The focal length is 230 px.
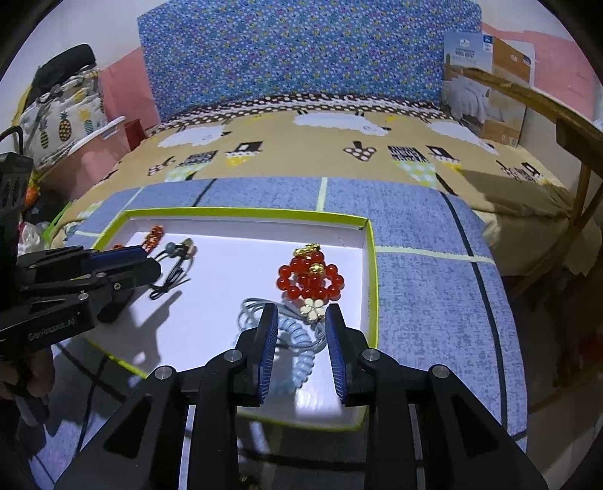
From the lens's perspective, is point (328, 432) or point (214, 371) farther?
point (328, 432)

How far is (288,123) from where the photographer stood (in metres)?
0.721

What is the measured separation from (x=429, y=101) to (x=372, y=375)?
1432mm

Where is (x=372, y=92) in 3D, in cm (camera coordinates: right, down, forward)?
(38.6, -85.2, 97.3)

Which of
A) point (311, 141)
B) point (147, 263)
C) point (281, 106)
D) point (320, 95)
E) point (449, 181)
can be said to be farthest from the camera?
point (320, 95)

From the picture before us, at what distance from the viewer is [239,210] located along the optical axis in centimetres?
19.9

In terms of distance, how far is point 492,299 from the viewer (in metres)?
0.146

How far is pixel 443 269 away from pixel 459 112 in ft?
3.743

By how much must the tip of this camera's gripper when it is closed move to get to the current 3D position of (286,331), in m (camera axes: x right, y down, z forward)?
(-0.010, 0.015, 0.019)

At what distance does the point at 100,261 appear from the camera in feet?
0.367

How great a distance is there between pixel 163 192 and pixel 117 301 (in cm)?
20.6

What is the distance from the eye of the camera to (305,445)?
9.8 cm

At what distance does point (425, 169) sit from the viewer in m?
0.442

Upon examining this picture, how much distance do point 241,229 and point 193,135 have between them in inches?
30.61

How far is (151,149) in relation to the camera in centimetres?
71.3

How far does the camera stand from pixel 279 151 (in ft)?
1.764

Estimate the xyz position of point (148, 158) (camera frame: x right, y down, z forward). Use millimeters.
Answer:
(-532, -333, 641)

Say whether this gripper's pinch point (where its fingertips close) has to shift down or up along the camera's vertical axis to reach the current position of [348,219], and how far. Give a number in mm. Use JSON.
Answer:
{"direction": "up", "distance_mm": 63}

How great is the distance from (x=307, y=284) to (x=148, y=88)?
1576mm

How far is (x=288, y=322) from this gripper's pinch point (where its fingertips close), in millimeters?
24

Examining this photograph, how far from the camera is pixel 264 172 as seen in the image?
0.458 m

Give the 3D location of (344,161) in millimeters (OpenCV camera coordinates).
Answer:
(98, -202, 475)

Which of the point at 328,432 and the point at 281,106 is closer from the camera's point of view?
the point at 328,432

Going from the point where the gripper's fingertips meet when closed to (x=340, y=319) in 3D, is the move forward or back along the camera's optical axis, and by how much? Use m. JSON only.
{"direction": "back", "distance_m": 0.025}

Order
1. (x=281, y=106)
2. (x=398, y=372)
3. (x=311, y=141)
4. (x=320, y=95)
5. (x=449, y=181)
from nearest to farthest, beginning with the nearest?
(x=398, y=372), (x=449, y=181), (x=311, y=141), (x=281, y=106), (x=320, y=95)

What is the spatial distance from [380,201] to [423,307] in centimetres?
13.3
